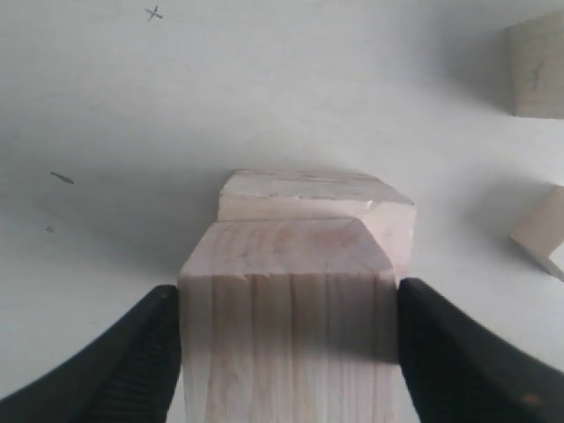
The largest cube near (313, 196) is at a depth of 17.6 centimeters.
A string stretched from the largest cube near (313, 196) to point (553, 288) would measure 18.2 centimeters.
Going straight from point (77, 158) to point (533, 59) covers 24.7 centimeters.
Point (186, 61) sits 23.8 centimeters from the camera.
From the camera, point (553, 288) is more distant than point (533, 59) by 4.6 centimeters.
Along the camera's viewing axis, point (77, 158) is 24.8 centimeters out.
